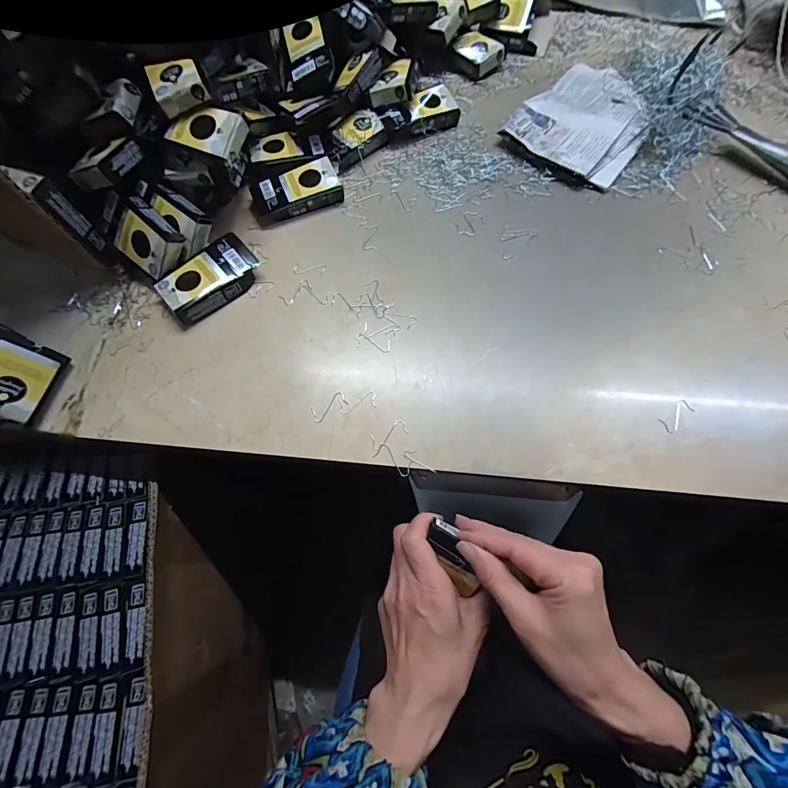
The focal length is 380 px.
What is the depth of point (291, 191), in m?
0.427
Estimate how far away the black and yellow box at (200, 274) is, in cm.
39.7
